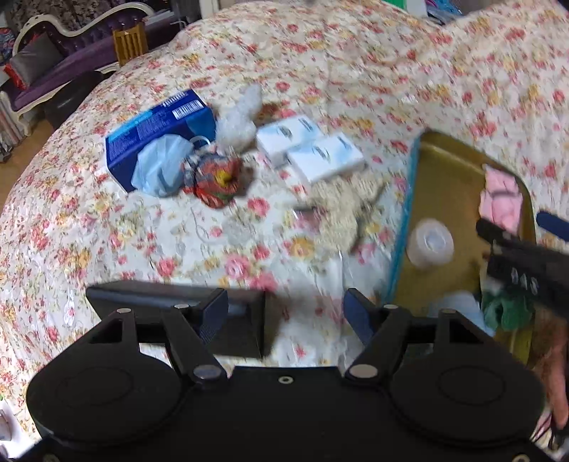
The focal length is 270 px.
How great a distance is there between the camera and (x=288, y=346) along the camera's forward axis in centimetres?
22.2

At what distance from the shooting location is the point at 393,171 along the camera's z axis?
0.302 m

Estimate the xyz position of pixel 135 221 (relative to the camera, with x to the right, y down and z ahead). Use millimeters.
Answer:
(-189, -11, 292)

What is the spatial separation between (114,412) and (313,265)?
0.221 metres

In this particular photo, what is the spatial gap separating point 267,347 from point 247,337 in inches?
1.73

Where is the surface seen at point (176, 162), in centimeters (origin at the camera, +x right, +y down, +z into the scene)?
(-12.3, -7.7, 27.1)

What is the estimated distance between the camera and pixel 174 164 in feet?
0.886

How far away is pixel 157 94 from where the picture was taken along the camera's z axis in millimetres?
443

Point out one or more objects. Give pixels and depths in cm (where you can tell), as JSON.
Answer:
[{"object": "colourful knitted ball", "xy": [213, 177], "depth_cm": 26.0}, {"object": "white fluffy toy", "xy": [237, 121], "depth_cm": 29.4}, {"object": "purple sofa", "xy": [71, 46]}, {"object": "beige plush toy", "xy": [348, 206], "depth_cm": 24.6}, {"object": "wooden chair", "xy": [129, 42], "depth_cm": 78.8}, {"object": "green cloth", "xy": [506, 313]}]

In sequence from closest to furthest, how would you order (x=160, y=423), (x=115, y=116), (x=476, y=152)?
1. (x=160, y=423)
2. (x=476, y=152)
3. (x=115, y=116)

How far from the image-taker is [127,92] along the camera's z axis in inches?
18.14

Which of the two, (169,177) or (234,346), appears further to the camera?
(169,177)

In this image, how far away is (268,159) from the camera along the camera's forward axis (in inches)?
11.65

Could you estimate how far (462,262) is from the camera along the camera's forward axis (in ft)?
0.807

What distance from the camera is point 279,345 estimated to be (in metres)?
0.223

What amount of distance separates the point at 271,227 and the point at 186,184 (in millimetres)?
108

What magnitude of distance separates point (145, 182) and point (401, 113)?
1.286ft

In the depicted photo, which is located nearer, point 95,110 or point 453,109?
point 453,109
